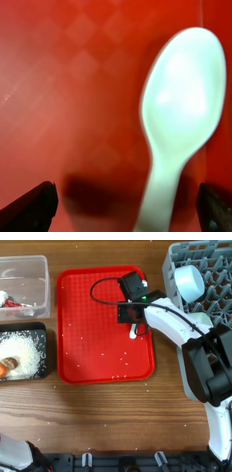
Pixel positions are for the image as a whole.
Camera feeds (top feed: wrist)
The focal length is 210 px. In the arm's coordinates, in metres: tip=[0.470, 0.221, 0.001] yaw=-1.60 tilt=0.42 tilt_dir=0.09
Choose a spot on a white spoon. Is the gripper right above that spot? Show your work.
White spoon: pixel (182, 116)
Spot straight below the gripper: (125, 186)
Gap right in the image ~ 0.024 m
Gap up in the image ~ 0.035 m
Image right, in the arm's axes = (cos(yaw), sin(yaw)) = (cos(-1.60), sin(-1.60)) = (-0.029, -1.000)
Image up, in the arm's axes = (-sin(yaw), cos(yaw)) = (1.000, -0.029)
Move = gap right * image right + gap up * image up = 0.024 * (-0.029, -1.000) + 0.035 * (1.000, -0.029) = (0.034, -0.025) m
New position = tip + move = (0.470, 0.221) + (0.034, -0.025) = (0.504, 0.196) m
Distance to move = sqrt(0.034**2 + (-0.025)**2) = 0.042 m
Lined up (within 0.02 m)? 0.042 >= 0.02, so no
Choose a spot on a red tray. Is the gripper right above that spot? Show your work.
Red tray: pixel (17, 77)
Spot straight below the gripper: (125, 186)
Gap right in the image ~ -0.055 m
Gap up in the image ~ 0.053 m
Image right, in the arm's axes = (cos(yaw), sin(yaw)) = (cos(-1.60), sin(-1.60)) = (-0.029, -1.000)
Image up, in the arm's axes = (-sin(yaw), cos(yaw)) = (1.000, -0.029)
Move = gap right * image right + gap up * image up = -0.055 * (-0.029, -1.000) + 0.053 * (1.000, -0.029) = (0.055, 0.053) m
New position = tip + move = (0.470, 0.221) + (0.055, 0.053) = (0.525, 0.274) m
Distance to move = sqrt(0.055**2 + 0.053**2) = 0.076 m
Lined up (within 0.02 m)? 0.076 >= 0.02, so no
